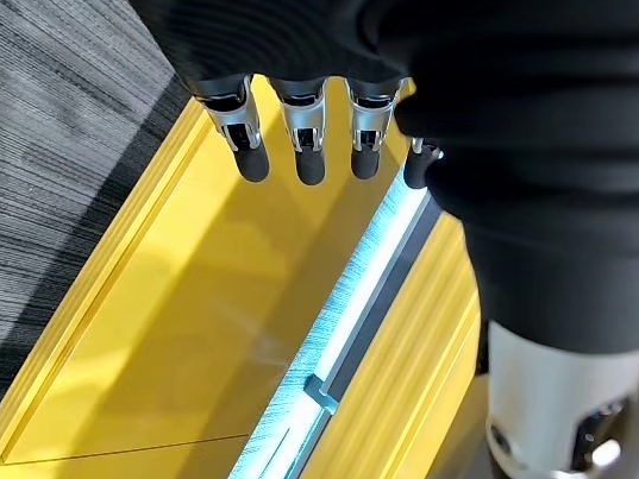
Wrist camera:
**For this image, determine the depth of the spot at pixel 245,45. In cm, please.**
8.1 cm from the camera.

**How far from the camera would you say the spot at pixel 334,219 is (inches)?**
Roughly 26.5 in.

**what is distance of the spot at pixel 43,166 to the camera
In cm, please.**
Depth: 49.6 cm.

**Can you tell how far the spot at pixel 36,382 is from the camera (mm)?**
Maybe 361 mm.

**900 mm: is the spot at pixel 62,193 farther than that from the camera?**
no

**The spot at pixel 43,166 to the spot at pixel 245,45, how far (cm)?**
approx 53.7 cm

